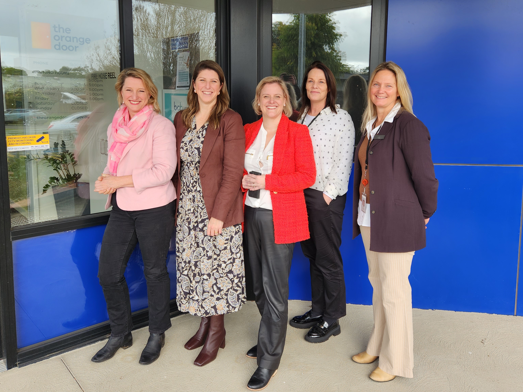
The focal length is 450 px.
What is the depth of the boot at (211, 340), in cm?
258.8
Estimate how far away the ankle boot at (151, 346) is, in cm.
260.3
